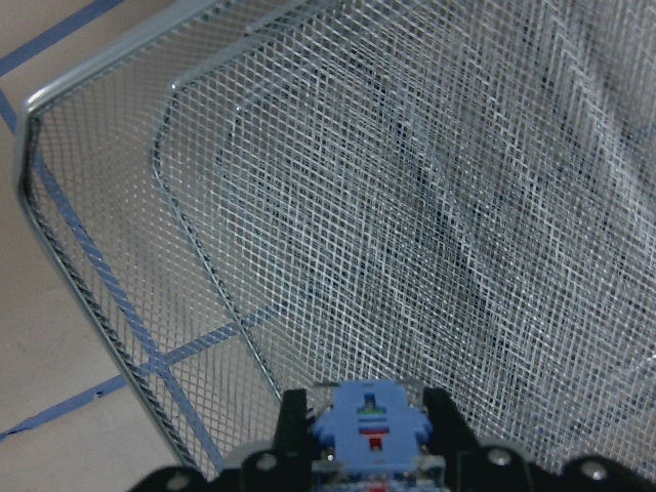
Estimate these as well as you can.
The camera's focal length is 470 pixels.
[request] the depth at the button located at x=370, y=429 (mm)? Format: JSON
[reply] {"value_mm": 132}
[request] Tell me how far into the scene the surface at x=129, y=402 sits, measured from the camera. (in mm) Format: JSON
[reply] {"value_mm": 374}
[request] From the camera's point of view, is the surface at x=533, y=168 more than 570 millimetres away? Format: JSON
[reply] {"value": false}
